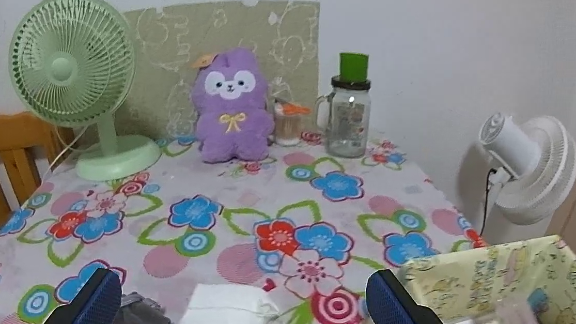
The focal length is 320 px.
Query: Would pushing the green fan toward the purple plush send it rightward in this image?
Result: yes
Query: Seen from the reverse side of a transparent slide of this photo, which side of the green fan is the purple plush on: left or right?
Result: left
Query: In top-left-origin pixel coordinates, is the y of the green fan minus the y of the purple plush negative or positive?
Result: negative
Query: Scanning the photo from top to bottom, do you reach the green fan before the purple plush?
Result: yes
